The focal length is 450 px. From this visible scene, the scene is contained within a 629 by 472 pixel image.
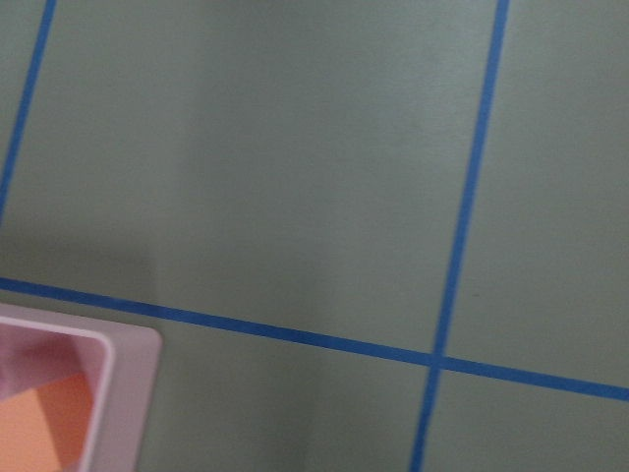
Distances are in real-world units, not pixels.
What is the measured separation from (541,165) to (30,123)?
389mm

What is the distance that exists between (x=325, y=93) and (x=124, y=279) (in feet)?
0.681

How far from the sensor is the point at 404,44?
1.132ft

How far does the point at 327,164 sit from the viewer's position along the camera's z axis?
34.5cm

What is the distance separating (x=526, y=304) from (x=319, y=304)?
160 mm

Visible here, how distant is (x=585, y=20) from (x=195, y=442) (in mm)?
442

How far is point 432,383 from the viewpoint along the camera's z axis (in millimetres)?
351

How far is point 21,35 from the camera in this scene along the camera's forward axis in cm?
34.0

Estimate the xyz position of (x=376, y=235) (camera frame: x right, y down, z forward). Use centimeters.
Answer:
(4.8, 0.1, 34.7)

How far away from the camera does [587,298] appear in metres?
0.353

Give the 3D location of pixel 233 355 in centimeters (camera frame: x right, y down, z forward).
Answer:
(-6.2, 9.2, 34.6)

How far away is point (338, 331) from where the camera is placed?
348mm

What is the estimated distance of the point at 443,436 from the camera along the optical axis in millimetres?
352

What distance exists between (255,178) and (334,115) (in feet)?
0.253

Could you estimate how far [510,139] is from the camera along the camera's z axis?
0.348m

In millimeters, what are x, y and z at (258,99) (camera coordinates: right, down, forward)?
(-42, -102, 343)

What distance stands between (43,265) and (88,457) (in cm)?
15.0

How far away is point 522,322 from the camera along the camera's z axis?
1.154ft
